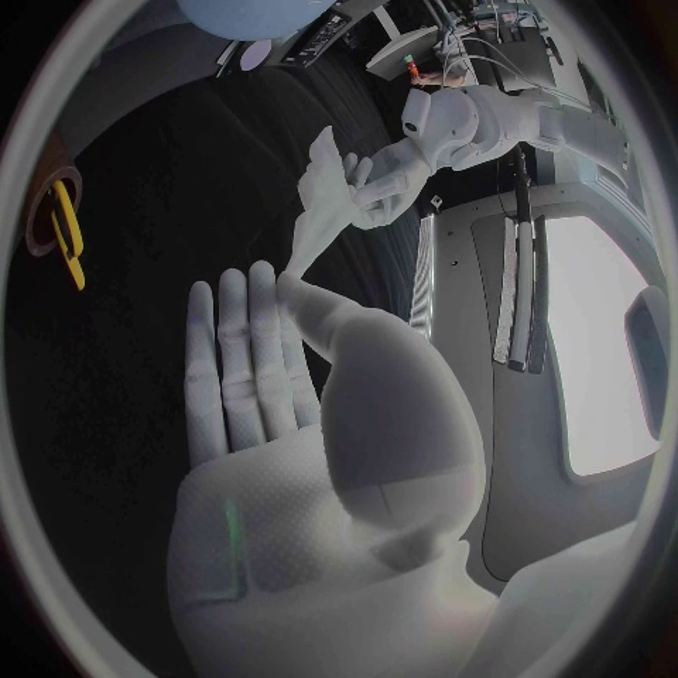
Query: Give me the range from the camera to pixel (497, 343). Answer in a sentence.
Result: That's 0.37 m.
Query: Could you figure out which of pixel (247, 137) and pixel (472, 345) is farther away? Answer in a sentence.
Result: That's pixel (472, 345).
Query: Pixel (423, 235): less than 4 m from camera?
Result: yep
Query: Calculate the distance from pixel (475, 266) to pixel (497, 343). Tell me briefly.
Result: About 1.96 m.
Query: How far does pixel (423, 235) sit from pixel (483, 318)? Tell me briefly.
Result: Estimated: 1.55 m.
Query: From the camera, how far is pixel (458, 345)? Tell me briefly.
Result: 1.55 m.
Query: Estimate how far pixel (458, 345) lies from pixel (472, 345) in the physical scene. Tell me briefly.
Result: Around 0.14 m.
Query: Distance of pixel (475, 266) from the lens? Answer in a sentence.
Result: Pixel (475, 266) sits about 1.76 m away.
